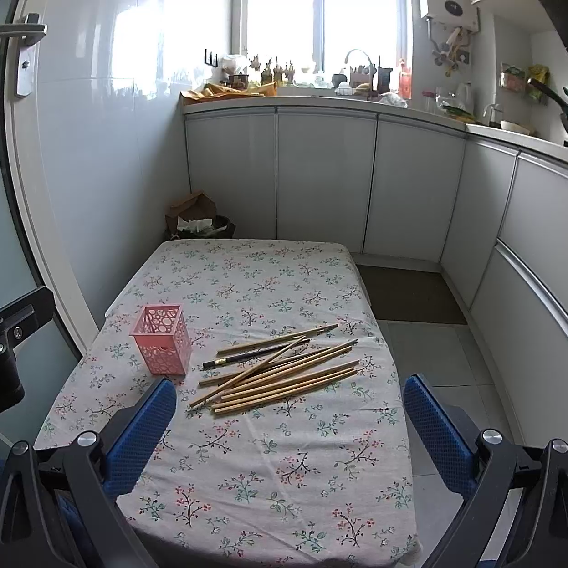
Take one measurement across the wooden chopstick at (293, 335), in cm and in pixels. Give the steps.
Real span: about 23.8 cm
Edges: (217, 353), (337, 325)
Apparent span = sqrt((337 - 217)^2 + (353 - 325)^2) = 123 px
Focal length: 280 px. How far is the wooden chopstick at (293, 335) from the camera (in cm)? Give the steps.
Distance from the camera = focal length * real span / apparent span = 280 * 23.8 / 123 = 54.2 cm
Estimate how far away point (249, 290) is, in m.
0.644
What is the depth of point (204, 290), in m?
0.640
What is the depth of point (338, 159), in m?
1.023
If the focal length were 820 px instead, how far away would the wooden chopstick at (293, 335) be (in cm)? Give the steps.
Distance from the camera = focal length * real span / apparent span = 820 * 23.8 / 123 = 158.7 cm
